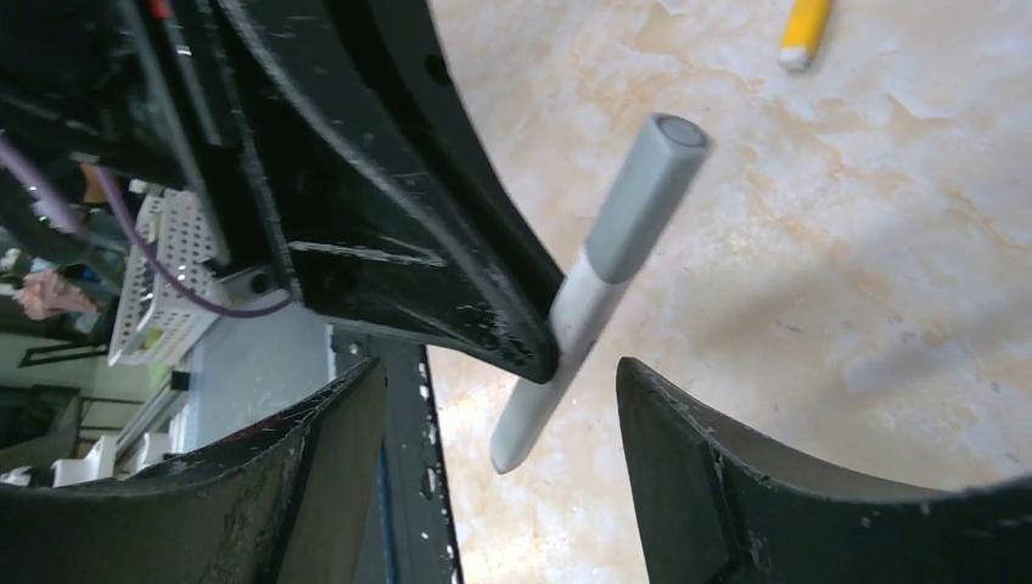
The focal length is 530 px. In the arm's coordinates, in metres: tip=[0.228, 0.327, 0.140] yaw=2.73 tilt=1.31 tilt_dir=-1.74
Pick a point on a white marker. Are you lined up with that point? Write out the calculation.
White marker: pixel (672, 145)
Going straight down, the gripper lands at: (502, 368)
Gap right in the picture ≈ 0.073 m
Gap up in the picture ≈ 0.017 m
Picture right, in the arm's axes = (cos(yaw), sin(yaw)) = (cos(2.73), sin(2.73)) = (-0.916, 0.400)
Picture up, in the arm's axes = (-sin(yaw), cos(yaw)) = (-0.400, -0.916)
Move = gap right * picture right + gap up * picture up = 0.073 * (-0.916, 0.400) + 0.017 * (-0.400, -0.916) = (-0.074, 0.014) m
Goal = tip + move = (0.228, 0.327) + (-0.074, 0.014) = (0.154, 0.341) m
Distance to move = sqrt((-0.074)^2 + 0.014^2) = 0.075 m
Lined up (within 0.02 m)? 0.075 >= 0.02, so no
